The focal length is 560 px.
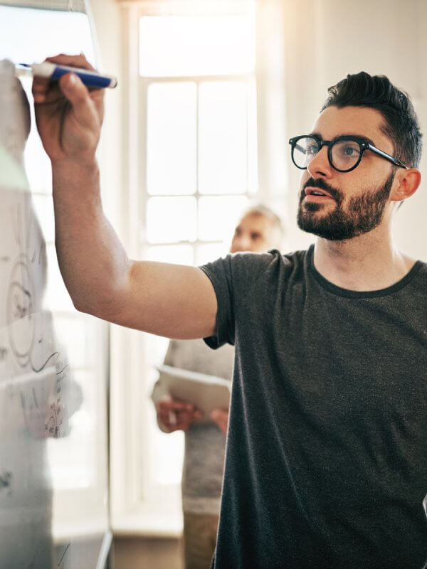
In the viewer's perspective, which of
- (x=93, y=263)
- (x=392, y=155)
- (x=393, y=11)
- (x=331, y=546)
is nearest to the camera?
(x=93, y=263)

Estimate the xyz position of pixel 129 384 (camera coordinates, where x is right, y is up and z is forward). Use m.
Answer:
(-0.37, -0.44, 2.48)

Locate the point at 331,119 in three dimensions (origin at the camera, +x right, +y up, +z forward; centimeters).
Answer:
(24, 34, 114)

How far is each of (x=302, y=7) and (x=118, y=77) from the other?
0.86m

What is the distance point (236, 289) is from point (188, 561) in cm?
122

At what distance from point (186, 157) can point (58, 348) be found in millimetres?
1905

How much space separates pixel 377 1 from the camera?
232cm

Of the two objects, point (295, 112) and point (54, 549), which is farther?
point (295, 112)

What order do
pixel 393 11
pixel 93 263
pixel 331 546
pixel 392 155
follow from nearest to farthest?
pixel 93 263
pixel 331 546
pixel 392 155
pixel 393 11

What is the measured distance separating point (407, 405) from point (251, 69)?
6.84ft

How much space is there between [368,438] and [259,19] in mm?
2203

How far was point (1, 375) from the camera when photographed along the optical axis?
537 millimetres

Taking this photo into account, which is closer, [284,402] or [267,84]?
[284,402]

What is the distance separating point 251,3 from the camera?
259 cm

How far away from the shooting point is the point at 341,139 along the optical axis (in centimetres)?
109

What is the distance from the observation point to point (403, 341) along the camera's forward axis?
3.41 feet

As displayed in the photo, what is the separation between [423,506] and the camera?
0.98 meters

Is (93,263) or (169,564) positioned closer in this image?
(93,263)

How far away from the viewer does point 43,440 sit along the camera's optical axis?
76cm

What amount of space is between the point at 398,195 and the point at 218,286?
0.46 meters

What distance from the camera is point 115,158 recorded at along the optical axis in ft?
7.70

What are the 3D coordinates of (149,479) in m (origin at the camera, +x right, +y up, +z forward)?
(-0.29, -0.88, 2.53)

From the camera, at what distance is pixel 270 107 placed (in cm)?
258
